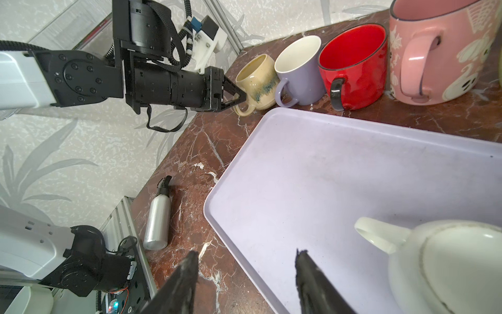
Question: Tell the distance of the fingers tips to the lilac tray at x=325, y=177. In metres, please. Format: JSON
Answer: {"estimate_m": 0.214}

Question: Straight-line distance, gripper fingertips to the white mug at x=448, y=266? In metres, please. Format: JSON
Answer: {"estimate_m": 0.113}

